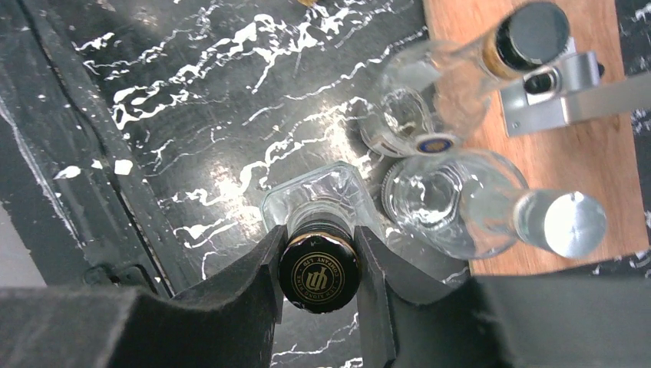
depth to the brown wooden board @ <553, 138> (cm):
39.3
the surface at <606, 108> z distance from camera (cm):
29.9
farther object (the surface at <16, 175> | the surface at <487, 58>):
surface at <16, 175>
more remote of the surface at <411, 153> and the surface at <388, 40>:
surface at <388, 40>
